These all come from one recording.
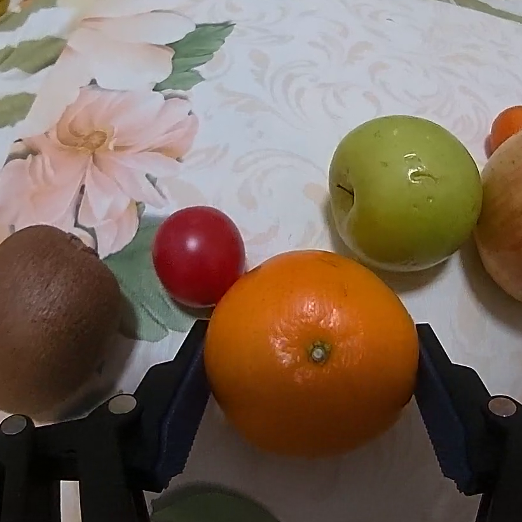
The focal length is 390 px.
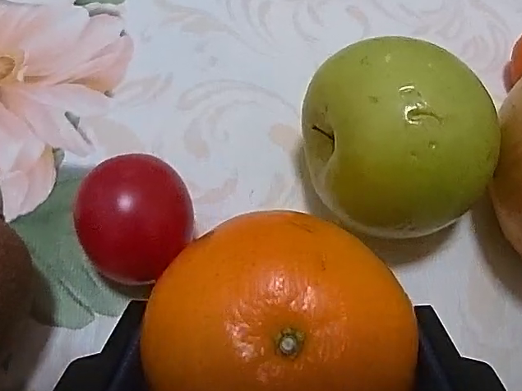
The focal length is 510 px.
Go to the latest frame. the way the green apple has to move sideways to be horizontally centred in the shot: left.
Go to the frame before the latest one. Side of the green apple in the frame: right.
